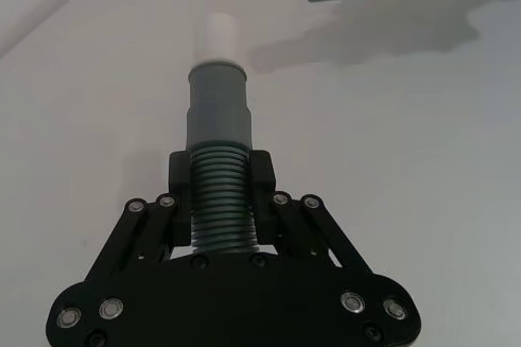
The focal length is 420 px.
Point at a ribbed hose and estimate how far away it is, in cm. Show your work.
Location: (223, 227)
Endpoints: (192, 199), (249, 198)
Apparent size = √((249 - 192)² + (199 - 198)²) = 57 px
Actual size ≈ 2.0 cm
Depth = focal length × actual size / apparent size = 420 × 2.0 / 57 = 14.7 cm
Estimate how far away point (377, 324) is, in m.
0.092
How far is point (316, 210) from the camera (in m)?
0.140
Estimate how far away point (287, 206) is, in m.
0.141
